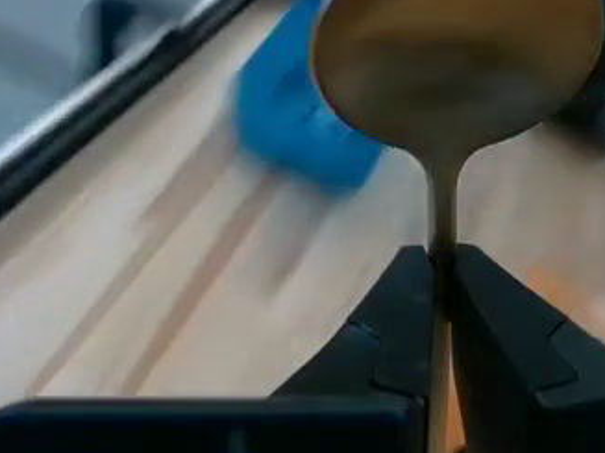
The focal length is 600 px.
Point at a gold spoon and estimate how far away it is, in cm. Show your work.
Position in the image: (459, 30)
Edges: (324, 9), (516, 133)
Size in the image = √((516 − 324)² + (133 − 9)²) = 229 px
Real size ≈ 3.6 cm
Depth = focal length × real size / size in the image = 600 × 3.6 / 229 = 9.4 cm
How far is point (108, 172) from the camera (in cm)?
43.9
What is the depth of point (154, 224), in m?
0.42
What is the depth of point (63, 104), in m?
0.46
